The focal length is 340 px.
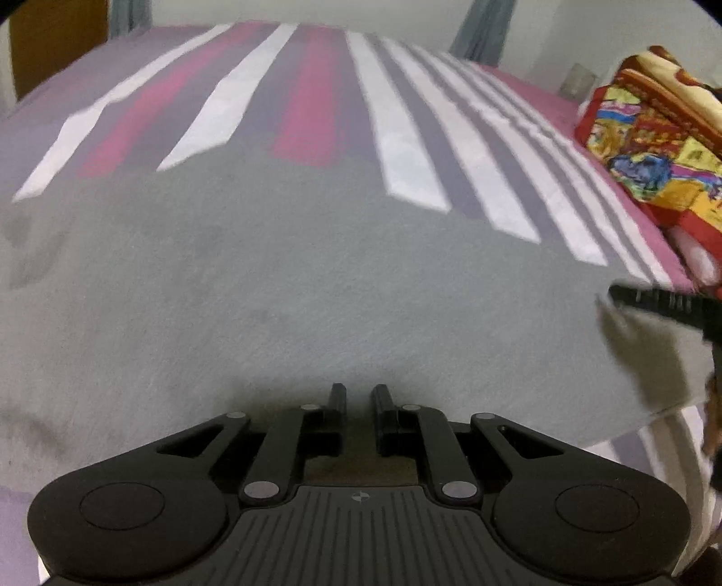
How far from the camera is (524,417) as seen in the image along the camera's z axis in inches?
7.02

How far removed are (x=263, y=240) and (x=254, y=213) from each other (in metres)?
0.03

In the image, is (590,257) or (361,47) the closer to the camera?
(590,257)

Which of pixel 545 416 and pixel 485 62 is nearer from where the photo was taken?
pixel 545 416

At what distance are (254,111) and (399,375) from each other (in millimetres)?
331

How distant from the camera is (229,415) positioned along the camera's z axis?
9.3 cm

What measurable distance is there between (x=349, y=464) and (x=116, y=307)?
16.1 cm

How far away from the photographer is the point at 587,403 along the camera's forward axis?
0.637 ft

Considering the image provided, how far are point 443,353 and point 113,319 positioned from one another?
0.20 m

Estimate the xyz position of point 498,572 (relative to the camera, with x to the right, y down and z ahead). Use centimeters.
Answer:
(2.2, 4.1, 3.7)

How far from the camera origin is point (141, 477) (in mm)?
54

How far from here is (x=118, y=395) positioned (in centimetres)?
13.4

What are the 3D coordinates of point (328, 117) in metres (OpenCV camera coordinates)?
(-0.037, -0.226, 0.328)

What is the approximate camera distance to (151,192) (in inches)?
8.39

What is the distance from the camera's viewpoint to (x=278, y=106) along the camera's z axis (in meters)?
0.33

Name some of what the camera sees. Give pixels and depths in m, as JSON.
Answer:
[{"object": "grey pants", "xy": [293, 289], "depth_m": 0.193}]

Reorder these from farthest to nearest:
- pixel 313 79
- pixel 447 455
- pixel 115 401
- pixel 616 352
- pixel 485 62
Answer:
1. pixel 485 62
2. pixel 313 79
3. pixel 616 352
4. pixel 115 401
5. pixel 447 455

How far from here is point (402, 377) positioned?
17.7cm
